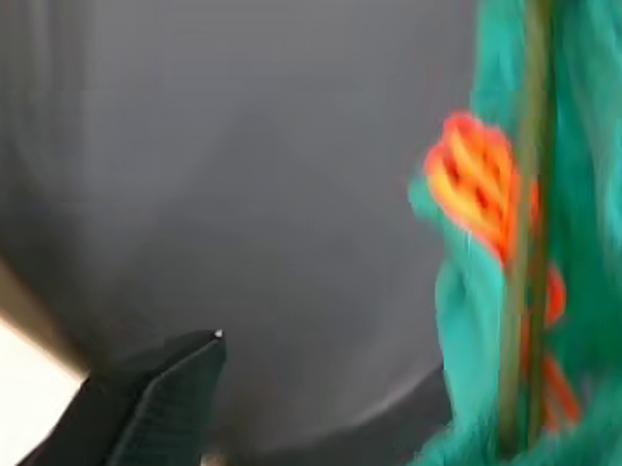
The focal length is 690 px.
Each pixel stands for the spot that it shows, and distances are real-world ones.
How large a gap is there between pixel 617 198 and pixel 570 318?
0.082ft

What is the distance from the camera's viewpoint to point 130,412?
0.077 m

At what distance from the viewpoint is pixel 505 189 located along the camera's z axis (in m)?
0.139

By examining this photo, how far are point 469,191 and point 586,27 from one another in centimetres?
4.2

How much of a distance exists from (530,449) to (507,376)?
0.049ft

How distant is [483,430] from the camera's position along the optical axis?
0.117m

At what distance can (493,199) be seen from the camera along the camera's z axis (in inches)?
5.49

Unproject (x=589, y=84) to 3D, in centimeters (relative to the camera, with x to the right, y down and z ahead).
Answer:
(5.8, -3.1, 13.9)

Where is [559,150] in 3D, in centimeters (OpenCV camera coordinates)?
(5.1, -1.7, 13.9)

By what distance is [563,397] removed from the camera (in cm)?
12.4

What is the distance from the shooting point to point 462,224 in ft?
0.461

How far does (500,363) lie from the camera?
0.404ft

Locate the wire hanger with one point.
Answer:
(530,131)

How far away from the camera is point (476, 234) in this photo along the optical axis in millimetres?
138

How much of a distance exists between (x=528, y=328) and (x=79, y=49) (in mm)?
585
